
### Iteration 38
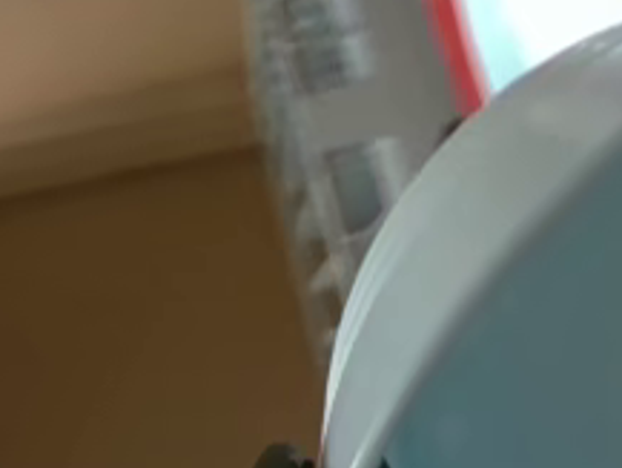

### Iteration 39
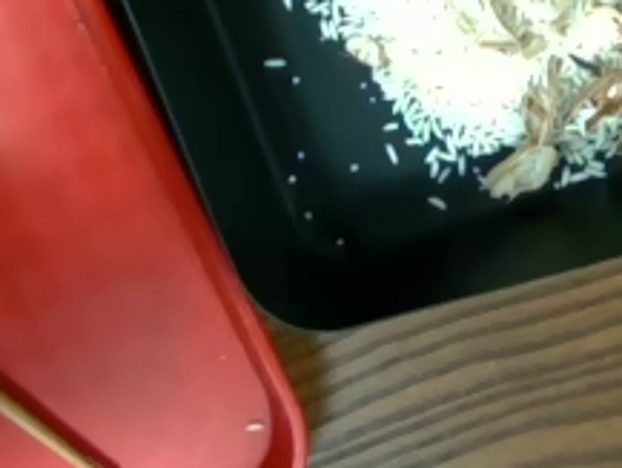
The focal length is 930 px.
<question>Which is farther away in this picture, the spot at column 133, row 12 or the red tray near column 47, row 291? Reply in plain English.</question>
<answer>I think the red tray near column 47, row 291.</answer>
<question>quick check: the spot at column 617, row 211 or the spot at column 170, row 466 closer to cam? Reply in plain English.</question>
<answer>The spot at column 617, row 211 is closest.</answer>
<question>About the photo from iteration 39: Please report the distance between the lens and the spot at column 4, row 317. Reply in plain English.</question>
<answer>Looks like 35 cm.</answer>
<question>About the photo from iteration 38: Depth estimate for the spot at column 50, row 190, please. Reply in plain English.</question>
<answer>Its depth is about 127 cm.</answer>
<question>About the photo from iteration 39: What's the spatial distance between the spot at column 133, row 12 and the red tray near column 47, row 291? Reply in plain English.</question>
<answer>12 cm or so.</answer>
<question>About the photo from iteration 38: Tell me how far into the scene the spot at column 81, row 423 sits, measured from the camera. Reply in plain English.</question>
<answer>The spot at column 81, row 423 sits about 123 cm away.</answer>
